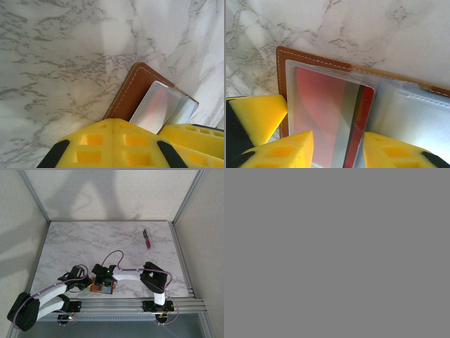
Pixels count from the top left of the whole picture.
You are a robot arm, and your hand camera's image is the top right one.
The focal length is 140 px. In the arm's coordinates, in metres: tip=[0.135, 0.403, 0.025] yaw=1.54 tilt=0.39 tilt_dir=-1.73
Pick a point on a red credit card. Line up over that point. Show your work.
Red credit card: at (365, 115)
Going straight down, the gripper lands at: (342, 131)
Offset right in the picture ≈ 0.015 m
Offset up in the picture ≈ 0.017 m
Picture right, in the arm's axes = (cos(yaw), sin(yaw)) = (cos(1.54), sin(1.54)) = (0.031, 1.000)
Picture up, in the arm's axes = (-sin(yaw), cos(yaw)) = (-1.000, 0.031)
Move = offset right × picture right + offset up × picture up = 0.015 × (0.031, 1.000) + 0.017 × (-1.000, 0.031) = (-0.017, 0.016) m
Goal = tip + move = (0.135, 0.403) + (-0.017, 0.016) = (0.118, 0.419) m
Length of the move = √((-0.017)² + 0.016²) = 0.023 m
Lined up already (within 0.02 m)? 0.023 ≥ 0.02, so no
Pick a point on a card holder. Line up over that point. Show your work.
Card holder: at (282, 80)
Going straight down, the gripper lands at: (342, 131)
Offset right in the picture ≈ -0.052 m
Offset up in the picture ≈ 0.031 m
Picture right, in the arm's axes = (cos(yaw), sin(yaw)) = (cos(1.54), sin(1.54)) = (0.031, 1.000)
Picture up, in the arm's axes = (-sin(yaw), cos(yaw)) = (-1.000, 0.031)
Move = offset right × picture right + offset up × picture up = -0.052 × (0.031, 1.000) + 0.031 × (-1.000, 0.031) = (-0.033, -0.051) m
Goal = tip + move = (0.135, 0.403) + (-0.033, -0.051) = (0.102, 0.352) m
Length of the move = √((-0.033)² + (-0.051)²) = 0.061 m
Lined up already (within 0.02 m)? 0.061 ≥ 0.02, so no
